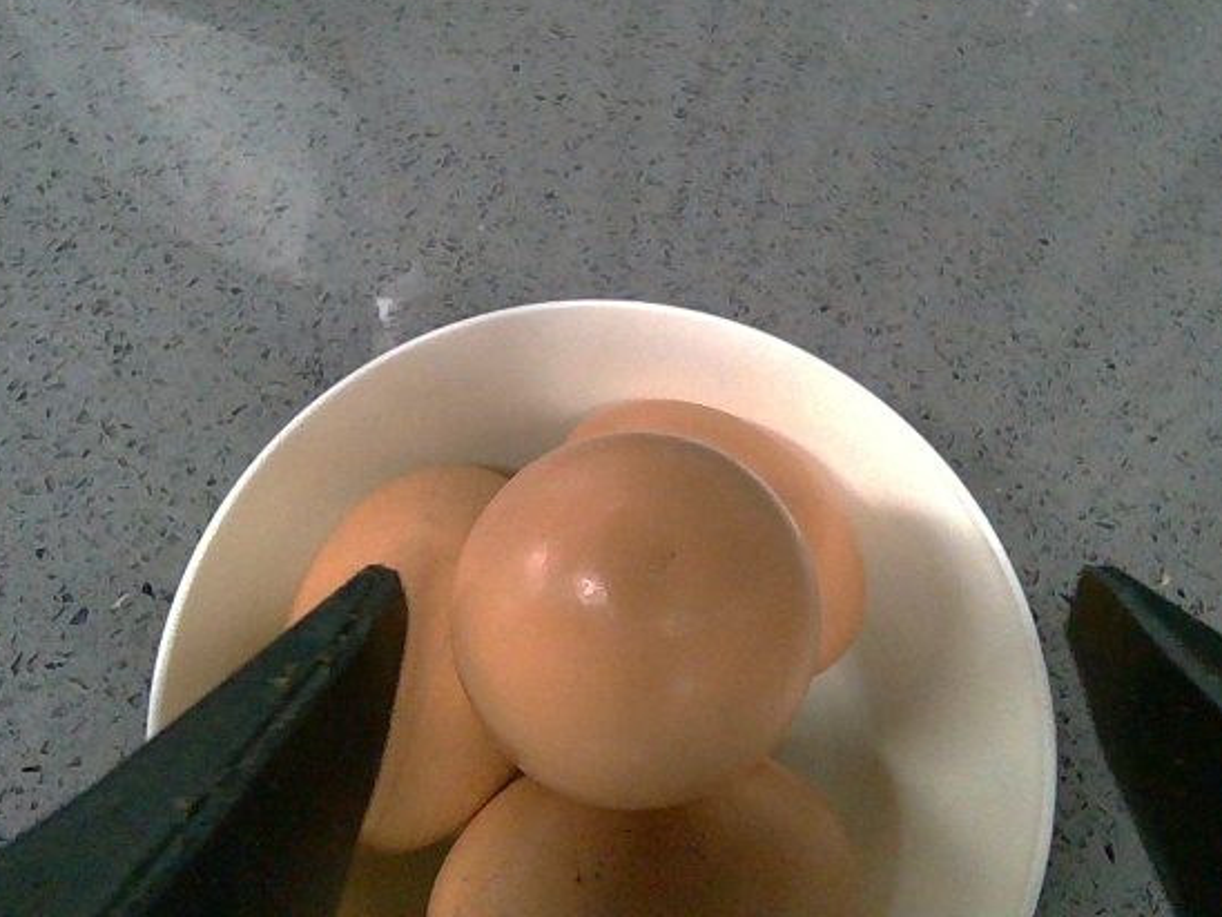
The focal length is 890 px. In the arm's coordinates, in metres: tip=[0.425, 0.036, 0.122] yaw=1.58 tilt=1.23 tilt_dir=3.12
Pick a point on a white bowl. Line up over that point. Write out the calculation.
White bowl: pixel (924, 737)
Spot straight below the gripper: (720, 592)
Offset right in the picture ≈ 0.037 m
Offset up in the picture ≈ 0.000 m
Picture right, in the arm's axes = (cos(yaw), sin(yaw)) = (cos(1.58), sin(1.58)) = (-0.009, 1.000)
Picture up, in the arm's axes = (-sin(yaw), cos(yaw)) = (-1.000, -0.009)
Move = offset right × picture right + offset up × picture up = 0.037 × (-0.009, 1.000) + 0.000 × (-1.000, -0.009) = (0.000, 0.037) m
Target = tip + move = (0.425, 0.036) + (0.000, 0.037) = (0.425, 0.073) m
Length of the move = √(0.000² + 0.037²) = 0.037 m
Lined up to begin with (within 0.02 m)? 0.037 ≥ 0.02, so no
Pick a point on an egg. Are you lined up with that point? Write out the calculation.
Egg: pixel (636, 594)
Spot straight below the gripper: (720, 592)
Offset right in the picture ≈ -0.010 m
Offset up in the picture ≈ -0.006 m
Picture right, in the arm's axes = (cos(yaw), sin(yaw)) = (cos(1.58), sin(1.58)) = (-0.009, 1.000)
Picture up, in the arm's axes = (-sin(yaw), cos(yaw)) = (-1.000, -0.009)
Move = offset right × picture right + offset up × picture up = -0.010 × (-0.009, 1.000) + (-0.006) × (-1.000, -0.009) = (0.006, -0.010) m
Target = tip + move = (0.425, 0.036) + (0.006, -0.010) = (0.431, 0.026) m
Length of the move = √(0.006² + (-0.010)²) = 0.012 m
Lined up (within 0.02 m)? 0.012 < 0.02, so yes
